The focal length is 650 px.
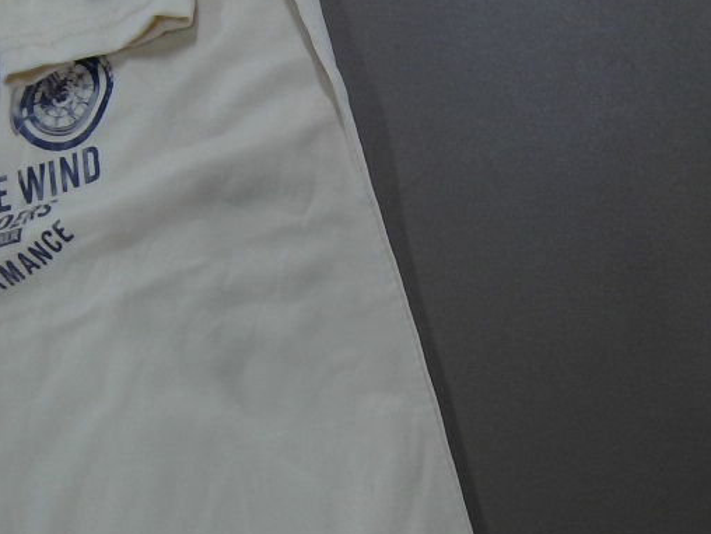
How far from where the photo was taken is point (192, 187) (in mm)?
272

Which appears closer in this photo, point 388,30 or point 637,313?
point 637,313

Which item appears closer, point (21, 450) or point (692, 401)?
point (692, 401)

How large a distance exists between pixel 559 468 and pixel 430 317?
0.225 ft

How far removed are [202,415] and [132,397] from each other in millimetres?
31

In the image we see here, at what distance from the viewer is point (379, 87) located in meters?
0.263

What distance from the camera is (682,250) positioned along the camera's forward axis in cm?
22.2

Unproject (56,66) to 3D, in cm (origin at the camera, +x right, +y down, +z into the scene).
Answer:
(-13.8, -9.2, 30.6)

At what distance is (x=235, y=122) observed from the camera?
0.274 meters

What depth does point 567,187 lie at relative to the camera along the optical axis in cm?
23.7

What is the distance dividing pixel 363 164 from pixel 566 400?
117mm

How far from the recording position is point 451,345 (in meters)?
0.234

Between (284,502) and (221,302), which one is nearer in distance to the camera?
(284,502)

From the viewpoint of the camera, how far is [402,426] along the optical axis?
0.231 metres

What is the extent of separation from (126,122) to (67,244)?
0.058 meters

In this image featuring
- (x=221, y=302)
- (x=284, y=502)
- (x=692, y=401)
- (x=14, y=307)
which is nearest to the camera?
(x=692, y=401)

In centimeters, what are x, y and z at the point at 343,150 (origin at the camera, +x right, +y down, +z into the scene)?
(-0.5, -4.6, 26.0)

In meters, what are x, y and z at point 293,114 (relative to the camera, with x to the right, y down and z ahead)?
(-0.025, -0.063, 0.268)

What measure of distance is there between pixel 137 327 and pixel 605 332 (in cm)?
18.0

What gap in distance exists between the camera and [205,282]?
262 millimetres

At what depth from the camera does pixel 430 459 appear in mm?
226

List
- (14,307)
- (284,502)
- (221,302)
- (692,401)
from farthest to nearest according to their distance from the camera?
(14,307), (221,302), (284,502), (692,401)

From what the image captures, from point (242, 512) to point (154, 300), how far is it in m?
0.090
